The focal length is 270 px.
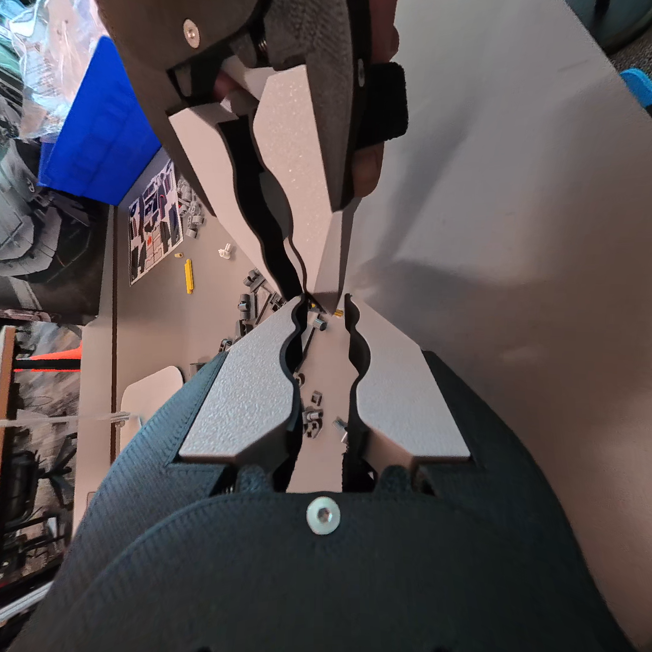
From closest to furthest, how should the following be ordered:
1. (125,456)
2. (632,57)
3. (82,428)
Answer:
(125,456) → (82,428) → (632,57)

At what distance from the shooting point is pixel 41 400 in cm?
354.4

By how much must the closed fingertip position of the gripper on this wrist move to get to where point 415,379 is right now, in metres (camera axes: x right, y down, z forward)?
(0.027, 0.032, -0.068)

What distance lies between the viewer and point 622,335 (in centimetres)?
11.5

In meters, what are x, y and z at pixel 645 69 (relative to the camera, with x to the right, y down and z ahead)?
(0.778, -0.626, 0.666)

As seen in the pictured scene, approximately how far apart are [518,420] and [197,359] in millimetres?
287

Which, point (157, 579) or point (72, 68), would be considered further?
point (72, 68)

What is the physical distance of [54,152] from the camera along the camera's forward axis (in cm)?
38.6

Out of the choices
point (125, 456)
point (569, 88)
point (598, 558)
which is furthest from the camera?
point (569, 88)

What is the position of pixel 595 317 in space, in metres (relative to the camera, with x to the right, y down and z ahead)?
(0.119, -0.004, 0.120)

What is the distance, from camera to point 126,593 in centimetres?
4.1

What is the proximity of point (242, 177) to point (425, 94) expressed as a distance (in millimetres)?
150

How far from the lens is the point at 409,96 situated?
18.6cm

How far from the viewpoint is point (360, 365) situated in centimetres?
10.6

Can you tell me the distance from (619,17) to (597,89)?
1.046 meters

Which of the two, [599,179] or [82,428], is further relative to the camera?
[82,428]

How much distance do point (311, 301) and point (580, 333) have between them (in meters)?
0.125

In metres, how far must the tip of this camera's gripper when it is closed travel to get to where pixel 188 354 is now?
0.228

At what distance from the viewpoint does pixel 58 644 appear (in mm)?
37

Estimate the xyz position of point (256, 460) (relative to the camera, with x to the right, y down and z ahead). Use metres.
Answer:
(-0.017, 0.032, 0.066)

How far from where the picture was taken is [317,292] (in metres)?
0.133

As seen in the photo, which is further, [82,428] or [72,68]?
[82,428]

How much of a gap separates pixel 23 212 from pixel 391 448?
66.1cm

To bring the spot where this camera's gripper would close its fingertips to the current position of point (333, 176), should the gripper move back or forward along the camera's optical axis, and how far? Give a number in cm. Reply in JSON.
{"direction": "back", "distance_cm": 6.1}

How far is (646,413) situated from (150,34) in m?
0.221

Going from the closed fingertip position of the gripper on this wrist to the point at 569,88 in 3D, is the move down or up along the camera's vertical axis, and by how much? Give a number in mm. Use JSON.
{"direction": "up", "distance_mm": 102}

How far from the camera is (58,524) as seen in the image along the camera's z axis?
106.19 inches
